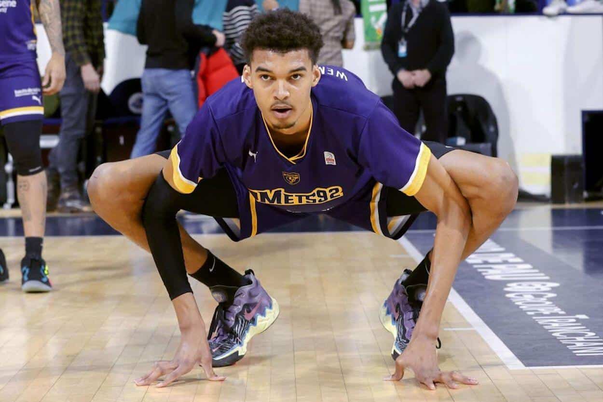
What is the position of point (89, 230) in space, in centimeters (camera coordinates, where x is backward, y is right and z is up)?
(-1323, -155, -22)

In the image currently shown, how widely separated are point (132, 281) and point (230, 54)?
609 centimetres

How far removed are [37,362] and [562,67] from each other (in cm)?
1156

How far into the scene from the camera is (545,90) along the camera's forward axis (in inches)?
683

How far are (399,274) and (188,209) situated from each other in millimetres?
3069

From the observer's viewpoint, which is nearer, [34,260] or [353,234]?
[34,260]

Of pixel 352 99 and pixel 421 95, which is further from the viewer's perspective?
pixel 421 95

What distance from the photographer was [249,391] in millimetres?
5684

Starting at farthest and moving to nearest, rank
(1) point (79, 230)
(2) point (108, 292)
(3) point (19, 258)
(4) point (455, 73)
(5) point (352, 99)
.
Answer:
1. (4) point (455, 73)
2. (1) point (79, 230)
3. (3) point (19, 258)
4. (2) point (108, 292)
5. (5) point (352, 99)

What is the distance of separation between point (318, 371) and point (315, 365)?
14 cm

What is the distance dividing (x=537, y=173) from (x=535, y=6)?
1.60 m

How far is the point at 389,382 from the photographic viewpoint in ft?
19.0

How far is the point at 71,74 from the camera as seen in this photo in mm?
14930

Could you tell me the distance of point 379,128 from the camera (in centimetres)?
546

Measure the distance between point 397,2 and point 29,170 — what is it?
767cm

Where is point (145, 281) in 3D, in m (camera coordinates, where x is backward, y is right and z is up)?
(-9.30, -0.80, -0.41)

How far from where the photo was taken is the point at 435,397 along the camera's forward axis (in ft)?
17.9

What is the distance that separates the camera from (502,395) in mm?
5484

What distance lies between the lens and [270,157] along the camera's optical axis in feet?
19.0

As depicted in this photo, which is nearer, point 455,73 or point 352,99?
point 352,99

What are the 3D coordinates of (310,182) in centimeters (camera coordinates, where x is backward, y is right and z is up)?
(-595, 3, 6)

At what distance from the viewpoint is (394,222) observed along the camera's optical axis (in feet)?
21.7

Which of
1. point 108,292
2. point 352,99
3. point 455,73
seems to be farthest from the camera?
point 455,73
